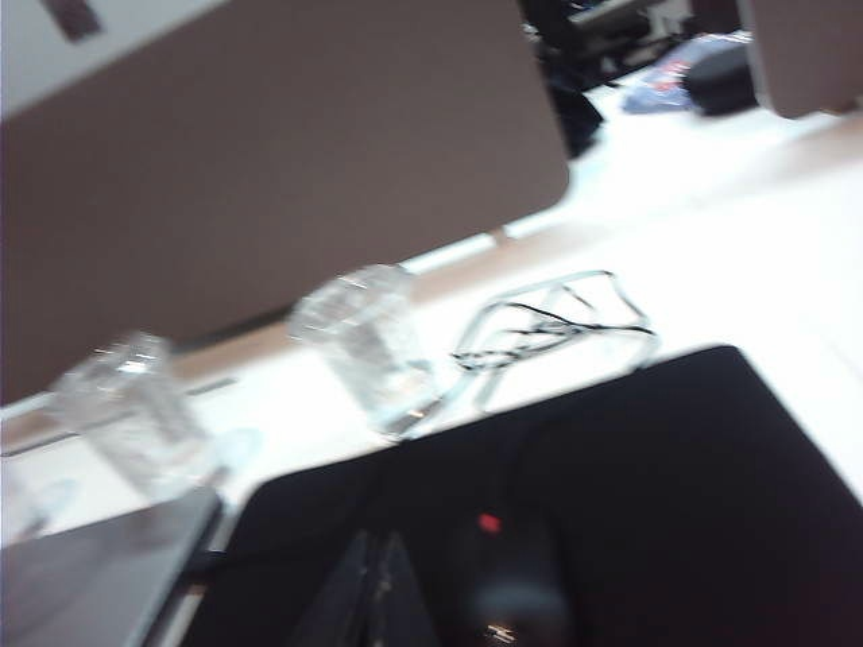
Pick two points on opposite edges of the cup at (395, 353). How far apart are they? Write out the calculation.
Physical size ≈ 11.9 cm
Edge pixels: (328, 282), (437, 399)
Size in the image = √((437 − 328)² + (399 − 282)²) = 160 px
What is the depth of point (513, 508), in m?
0.33
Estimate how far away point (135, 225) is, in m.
0.74
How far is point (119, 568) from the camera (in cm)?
41.2
